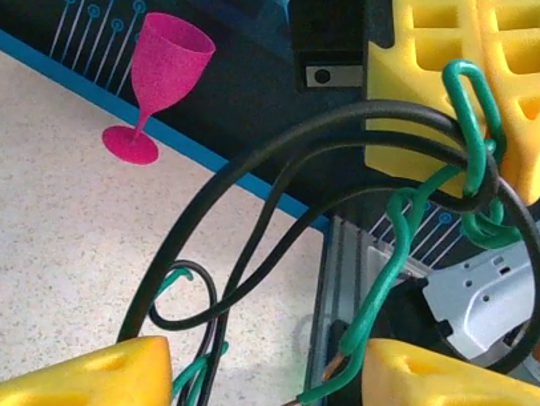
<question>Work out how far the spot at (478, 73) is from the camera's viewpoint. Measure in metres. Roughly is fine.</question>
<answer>around 0.10 metres</answer>
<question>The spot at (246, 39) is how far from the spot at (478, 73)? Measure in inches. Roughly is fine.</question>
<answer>around 24 inches</answer>
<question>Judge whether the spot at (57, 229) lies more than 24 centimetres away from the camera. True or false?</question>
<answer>true</answer>
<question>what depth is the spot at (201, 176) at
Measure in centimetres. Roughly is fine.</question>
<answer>around 69 centimetres</answer>
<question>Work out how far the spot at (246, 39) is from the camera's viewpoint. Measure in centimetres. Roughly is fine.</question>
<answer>around 67 centimetres</answer>
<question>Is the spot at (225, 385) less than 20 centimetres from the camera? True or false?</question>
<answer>false</answer>
